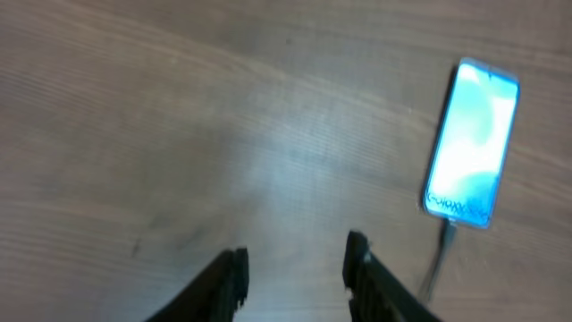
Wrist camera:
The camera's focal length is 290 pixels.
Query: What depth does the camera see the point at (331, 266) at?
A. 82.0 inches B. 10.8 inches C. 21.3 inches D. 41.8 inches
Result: B
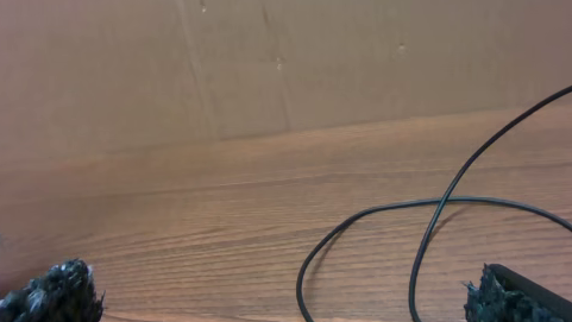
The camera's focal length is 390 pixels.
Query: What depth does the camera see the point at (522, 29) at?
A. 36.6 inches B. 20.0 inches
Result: B
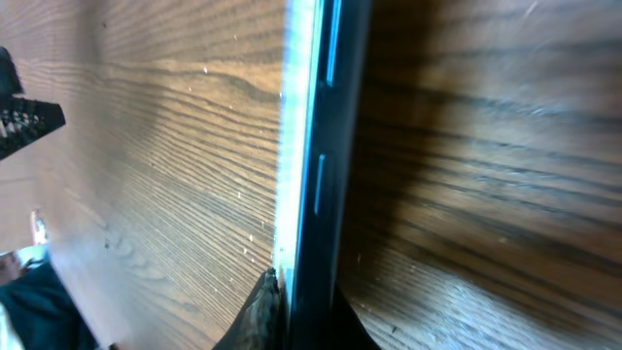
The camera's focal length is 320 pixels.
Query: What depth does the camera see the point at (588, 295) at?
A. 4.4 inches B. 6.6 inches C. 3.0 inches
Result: C
